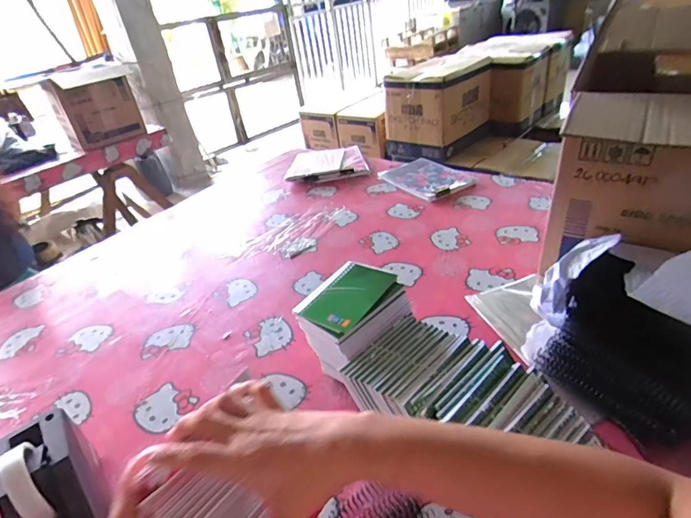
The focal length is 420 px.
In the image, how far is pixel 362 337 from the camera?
0.54m

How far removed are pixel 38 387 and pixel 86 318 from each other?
0.16m

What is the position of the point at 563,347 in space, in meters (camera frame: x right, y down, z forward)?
(0.283, 0.115, 0.551)

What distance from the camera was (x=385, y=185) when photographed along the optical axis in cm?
111.1

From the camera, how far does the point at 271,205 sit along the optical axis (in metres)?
1.09

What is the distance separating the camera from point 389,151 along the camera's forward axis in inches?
86.18

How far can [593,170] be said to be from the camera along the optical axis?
1.889 feet

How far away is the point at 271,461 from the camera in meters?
0.30

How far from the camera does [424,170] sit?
1.13 m

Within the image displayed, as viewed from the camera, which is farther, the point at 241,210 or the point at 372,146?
the point at 372,146

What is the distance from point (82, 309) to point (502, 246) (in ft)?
2.67

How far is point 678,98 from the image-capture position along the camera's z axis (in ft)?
1.57

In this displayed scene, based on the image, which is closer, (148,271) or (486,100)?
(148,271)

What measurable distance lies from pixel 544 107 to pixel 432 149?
0.78 metres

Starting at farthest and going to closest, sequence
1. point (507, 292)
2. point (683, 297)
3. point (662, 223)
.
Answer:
point (507, 292) → point (662, 223) → point (683, 297)

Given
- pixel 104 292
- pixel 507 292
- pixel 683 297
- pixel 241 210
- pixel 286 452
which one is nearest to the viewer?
pixel 286 452

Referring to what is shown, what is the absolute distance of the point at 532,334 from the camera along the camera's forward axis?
625mm

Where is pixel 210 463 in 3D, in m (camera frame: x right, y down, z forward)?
(-0.095, 0.144, 0.298)

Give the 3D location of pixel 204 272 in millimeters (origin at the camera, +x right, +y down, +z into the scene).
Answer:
(-289, 28, 871)

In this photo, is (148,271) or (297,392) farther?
(148,271)

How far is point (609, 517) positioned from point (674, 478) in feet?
0.19

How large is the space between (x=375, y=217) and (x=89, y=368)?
24.74 inches

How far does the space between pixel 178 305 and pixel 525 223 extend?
0.70 meters
